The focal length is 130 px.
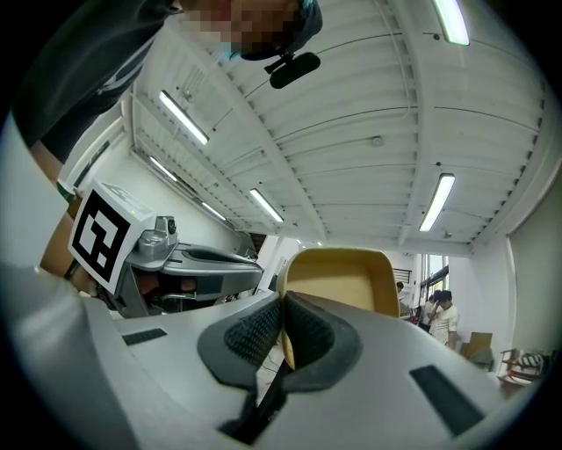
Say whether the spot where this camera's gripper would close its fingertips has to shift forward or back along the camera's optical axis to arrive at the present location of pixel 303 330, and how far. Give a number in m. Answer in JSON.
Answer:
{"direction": "back", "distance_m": 0.028}

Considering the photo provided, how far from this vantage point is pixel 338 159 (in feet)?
7.039

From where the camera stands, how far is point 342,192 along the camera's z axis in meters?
2.708

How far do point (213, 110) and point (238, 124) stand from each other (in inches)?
24.82

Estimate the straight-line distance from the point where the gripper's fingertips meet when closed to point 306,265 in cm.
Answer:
5.5

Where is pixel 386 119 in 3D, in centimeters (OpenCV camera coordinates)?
(141.6, -142.9, 123.2)

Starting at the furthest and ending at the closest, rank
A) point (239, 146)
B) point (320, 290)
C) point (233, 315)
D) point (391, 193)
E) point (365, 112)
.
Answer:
point (239, 146), point (391, 193), point (365, 112), point (320, 290), point (233, 315)

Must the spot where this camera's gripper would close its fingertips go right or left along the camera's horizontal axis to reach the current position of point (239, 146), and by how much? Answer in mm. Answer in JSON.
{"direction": "left", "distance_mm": 986}

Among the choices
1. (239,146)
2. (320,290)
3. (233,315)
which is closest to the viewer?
(233,315)

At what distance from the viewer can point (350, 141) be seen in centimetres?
176.9

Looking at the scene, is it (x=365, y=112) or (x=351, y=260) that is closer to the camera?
(x=351, y=260)

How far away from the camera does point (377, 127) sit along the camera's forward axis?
139.0cm

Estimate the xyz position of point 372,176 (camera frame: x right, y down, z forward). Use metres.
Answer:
(1.654, -0.880, 2.084)

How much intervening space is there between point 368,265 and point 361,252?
0.097 feet

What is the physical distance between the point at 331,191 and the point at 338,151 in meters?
0.961

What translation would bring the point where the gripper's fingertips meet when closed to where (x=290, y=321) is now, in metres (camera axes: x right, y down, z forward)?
(0.013, 0.025, -0.014)

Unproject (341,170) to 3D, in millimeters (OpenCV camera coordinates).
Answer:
(1115, -1015, 2310)

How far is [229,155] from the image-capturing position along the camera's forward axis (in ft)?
9.867

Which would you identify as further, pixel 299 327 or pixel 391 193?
pixel 391 193

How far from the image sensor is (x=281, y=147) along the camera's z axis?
240.8cm

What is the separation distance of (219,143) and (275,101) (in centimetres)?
179.0

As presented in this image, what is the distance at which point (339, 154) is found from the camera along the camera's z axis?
2052 millimetres

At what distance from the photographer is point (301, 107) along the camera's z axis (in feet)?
5.396

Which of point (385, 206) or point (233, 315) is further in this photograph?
point (385, 206)

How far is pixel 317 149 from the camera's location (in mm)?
2167

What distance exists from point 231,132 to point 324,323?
3320 millimetres

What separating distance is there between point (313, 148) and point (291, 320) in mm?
2596
